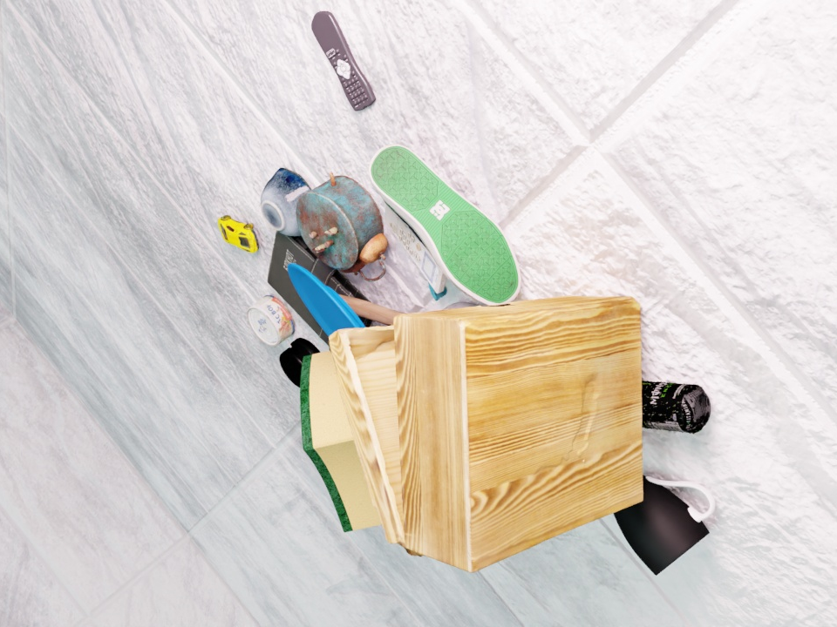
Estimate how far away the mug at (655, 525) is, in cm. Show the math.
Edges: (645, 477), (699, 541)
Physical size ≈ 10.1 cm
Size in the image = √((699 - 645)² + (541 - 477)²) = 84 px
Focal length ≈ 800 px
Distance from the camera = focal length × physical size / size in the image = 800 × 10.1 / 84 = 96.2 cm
